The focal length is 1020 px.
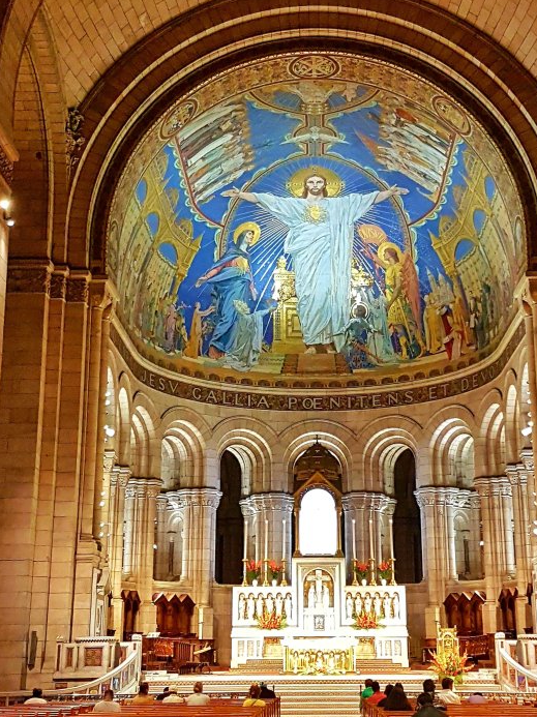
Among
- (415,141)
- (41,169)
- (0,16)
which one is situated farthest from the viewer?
(415,141)

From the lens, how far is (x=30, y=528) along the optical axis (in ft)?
73.8

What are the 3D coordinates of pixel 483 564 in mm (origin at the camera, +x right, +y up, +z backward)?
(7301, -6982, -34764)

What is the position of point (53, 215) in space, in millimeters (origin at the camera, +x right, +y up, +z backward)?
(-5221, 3465, -24803)

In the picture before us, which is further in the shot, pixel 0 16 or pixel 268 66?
pixel 268 66

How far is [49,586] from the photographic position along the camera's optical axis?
23.3 m

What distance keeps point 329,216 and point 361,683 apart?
16.4m

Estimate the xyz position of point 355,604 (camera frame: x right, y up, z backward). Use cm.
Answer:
(277, -785, -3274)

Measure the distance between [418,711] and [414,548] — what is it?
31.7 meters

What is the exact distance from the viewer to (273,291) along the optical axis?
3711 cm

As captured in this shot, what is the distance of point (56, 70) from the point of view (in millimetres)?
23810

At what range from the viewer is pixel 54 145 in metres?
24.9

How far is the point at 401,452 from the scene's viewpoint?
129ft

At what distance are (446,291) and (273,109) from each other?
892 cm

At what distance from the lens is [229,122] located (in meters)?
30.5

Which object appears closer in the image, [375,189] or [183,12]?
[183,12]

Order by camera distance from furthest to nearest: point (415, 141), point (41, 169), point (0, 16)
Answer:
1. point (415, 141)
2. point (41, 169)
3. point (0, 16)

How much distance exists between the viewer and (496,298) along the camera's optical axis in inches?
1272

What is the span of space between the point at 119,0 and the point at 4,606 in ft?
46.4

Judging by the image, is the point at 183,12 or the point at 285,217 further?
the point at 285,217

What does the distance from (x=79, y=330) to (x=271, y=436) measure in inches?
533

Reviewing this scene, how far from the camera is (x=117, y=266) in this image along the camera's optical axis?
2876 cm

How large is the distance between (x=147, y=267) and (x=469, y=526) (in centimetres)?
1501
